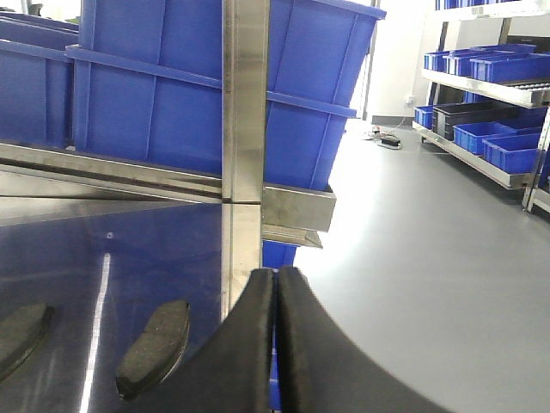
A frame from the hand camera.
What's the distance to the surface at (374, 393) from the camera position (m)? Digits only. 0.062
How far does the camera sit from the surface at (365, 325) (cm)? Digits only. 191.3
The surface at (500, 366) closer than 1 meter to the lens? No
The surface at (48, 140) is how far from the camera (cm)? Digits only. 75.6
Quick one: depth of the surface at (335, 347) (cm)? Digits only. 7.8
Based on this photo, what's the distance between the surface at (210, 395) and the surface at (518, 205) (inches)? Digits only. 147.7
